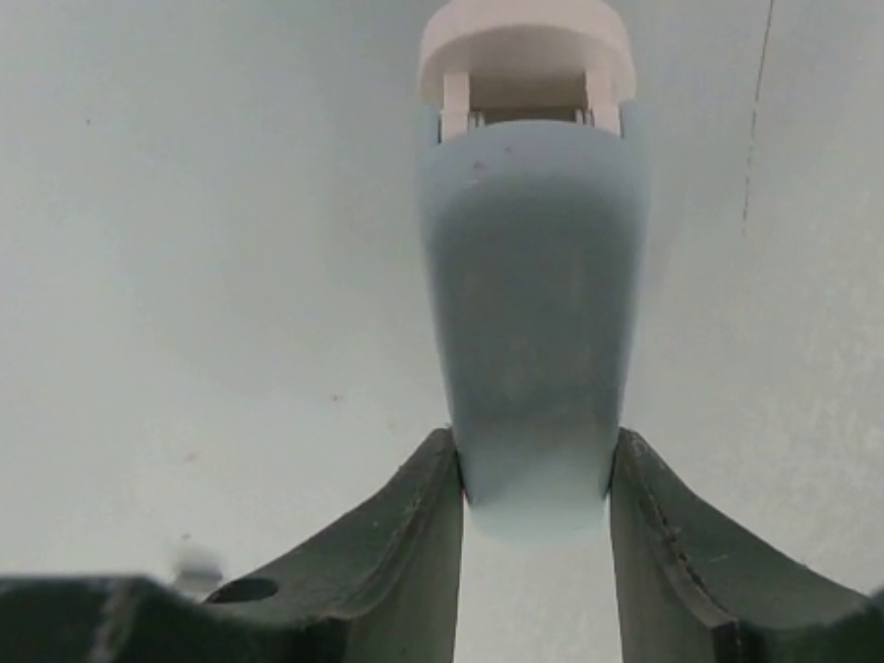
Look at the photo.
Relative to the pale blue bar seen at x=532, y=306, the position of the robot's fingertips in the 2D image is lower.
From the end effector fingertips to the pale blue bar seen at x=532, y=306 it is 4 cm.
